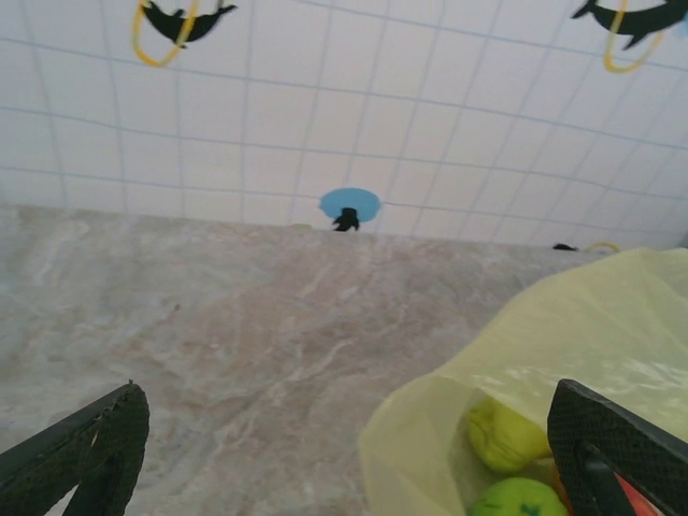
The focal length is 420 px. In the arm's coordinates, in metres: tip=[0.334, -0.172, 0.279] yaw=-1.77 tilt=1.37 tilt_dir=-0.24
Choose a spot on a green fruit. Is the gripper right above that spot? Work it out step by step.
Green fruit: pixel (512, 497)
Going straight down, the gripper lands: below the picture
Offset right in the picture ≈ 0.168 m
Offset up in the picture ≈ 0.073 m
Picture right, in the arm's axes = (cos(yaw), sin(yaw)) = (cos(-1.77), sin(-1.77)) = (-0.198, -0.980)
Picture up, in the arm's axes = (-sin(yaw), cos(yaw)) = (0.980, -0.198)
Move = offset right × picture right + offset up × picture up = 0.168 × (-0.198, -0.980) + 0.073 × (0.980, -0.198) = (0.038, -0.179) m
New position = tip + move = (0.334, -0.172) + (0.038, -0.179) = (0.372, -0.351) m
Distance to move = √(0.038² + (-0.179)²) = 0.183 m
Lined up (within 0.02 m)? 0.183 ≥ 0.02, so no
